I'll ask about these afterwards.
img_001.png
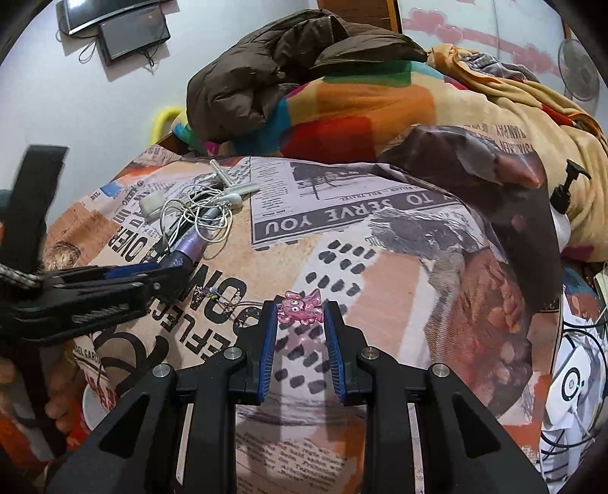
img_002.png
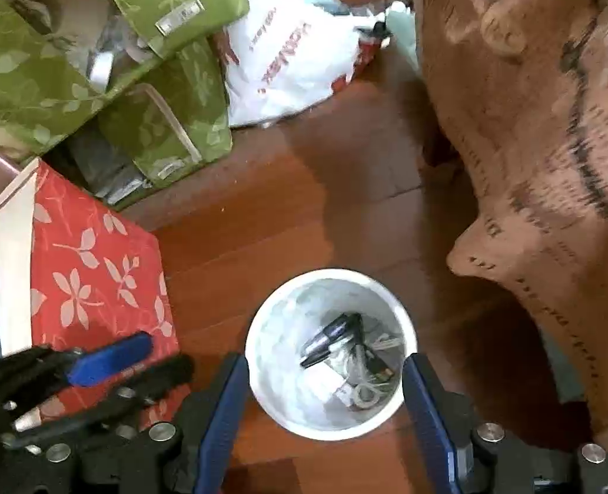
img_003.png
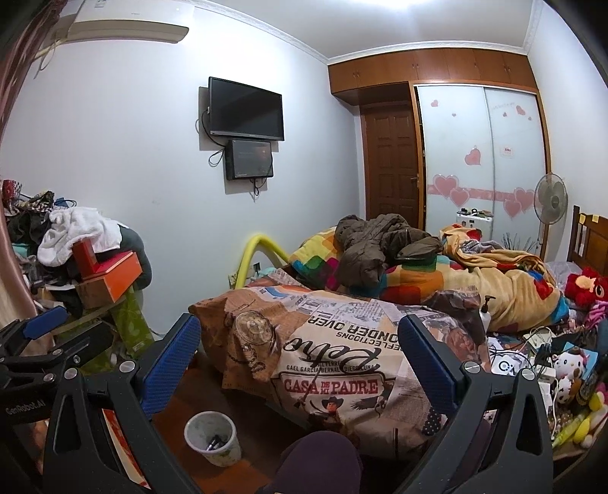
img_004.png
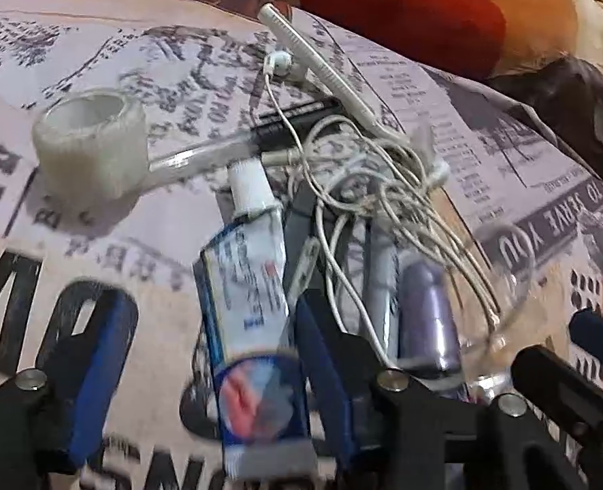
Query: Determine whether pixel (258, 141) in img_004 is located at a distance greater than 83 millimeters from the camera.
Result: yes
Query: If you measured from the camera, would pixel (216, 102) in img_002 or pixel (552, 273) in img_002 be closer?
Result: pixel (552, 273) in img_002
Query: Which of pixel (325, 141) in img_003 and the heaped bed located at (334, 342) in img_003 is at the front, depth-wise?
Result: heaped bed located at (334, 342) in img_003
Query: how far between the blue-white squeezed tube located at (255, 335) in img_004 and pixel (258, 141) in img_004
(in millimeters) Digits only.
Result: 79
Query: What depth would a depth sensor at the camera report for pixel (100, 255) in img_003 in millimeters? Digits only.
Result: 649
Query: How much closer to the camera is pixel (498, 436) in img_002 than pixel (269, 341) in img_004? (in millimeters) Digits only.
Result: 59
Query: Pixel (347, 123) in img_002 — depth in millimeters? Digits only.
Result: 694
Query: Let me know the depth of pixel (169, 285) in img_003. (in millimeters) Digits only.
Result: 1290
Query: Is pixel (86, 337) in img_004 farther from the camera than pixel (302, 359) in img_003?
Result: no
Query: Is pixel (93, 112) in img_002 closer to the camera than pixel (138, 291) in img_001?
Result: no
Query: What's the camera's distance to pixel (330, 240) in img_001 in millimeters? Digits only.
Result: 194
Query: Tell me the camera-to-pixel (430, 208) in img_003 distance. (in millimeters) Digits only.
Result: 2151
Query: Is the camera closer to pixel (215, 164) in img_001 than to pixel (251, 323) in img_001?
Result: no
